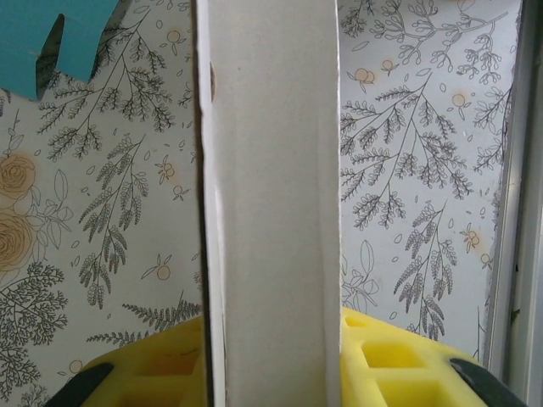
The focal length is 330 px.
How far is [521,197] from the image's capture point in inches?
8.63

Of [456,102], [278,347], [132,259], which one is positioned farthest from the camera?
[456,102]

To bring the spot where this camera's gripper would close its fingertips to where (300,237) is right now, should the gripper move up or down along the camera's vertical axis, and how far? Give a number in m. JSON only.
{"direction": "up", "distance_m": 0.028}

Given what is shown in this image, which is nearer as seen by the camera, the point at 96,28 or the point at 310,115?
the point at 310,115

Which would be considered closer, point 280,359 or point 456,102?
point 280,359

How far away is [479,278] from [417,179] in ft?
0.24

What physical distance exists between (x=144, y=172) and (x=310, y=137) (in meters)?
0.17

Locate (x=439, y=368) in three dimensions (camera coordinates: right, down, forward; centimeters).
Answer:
(3.0, 3.0, 6.0)

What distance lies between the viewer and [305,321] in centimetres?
6.3

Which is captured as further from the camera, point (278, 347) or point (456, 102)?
point (456, 102)

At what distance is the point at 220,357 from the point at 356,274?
15.9 cm

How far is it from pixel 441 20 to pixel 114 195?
0.846ft

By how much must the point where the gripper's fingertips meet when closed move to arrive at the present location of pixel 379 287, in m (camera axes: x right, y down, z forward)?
(0.064, 0.018, 0.113)

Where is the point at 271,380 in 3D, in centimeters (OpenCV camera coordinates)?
(-0.1, 3.3, 6.2)

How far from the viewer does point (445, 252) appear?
0.21 meters

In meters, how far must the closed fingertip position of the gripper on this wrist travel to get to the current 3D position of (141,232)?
0.14

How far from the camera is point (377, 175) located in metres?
0.22

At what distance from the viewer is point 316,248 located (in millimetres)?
63

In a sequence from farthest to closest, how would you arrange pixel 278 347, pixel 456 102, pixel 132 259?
pixel 456 102, pixel 132 259, pixel 278 347

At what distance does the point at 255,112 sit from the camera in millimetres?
63

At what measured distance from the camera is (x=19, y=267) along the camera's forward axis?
20.1 cm

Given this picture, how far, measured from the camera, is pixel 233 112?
6.3 cm

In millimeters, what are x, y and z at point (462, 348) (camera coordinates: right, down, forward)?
(117, 89, 203)

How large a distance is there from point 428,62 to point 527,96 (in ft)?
0.25

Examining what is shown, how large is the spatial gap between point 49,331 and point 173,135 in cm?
14.1

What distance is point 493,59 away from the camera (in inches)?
9.18

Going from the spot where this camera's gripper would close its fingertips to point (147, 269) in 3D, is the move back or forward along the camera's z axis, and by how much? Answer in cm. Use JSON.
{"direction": "forward", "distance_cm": 11.0}
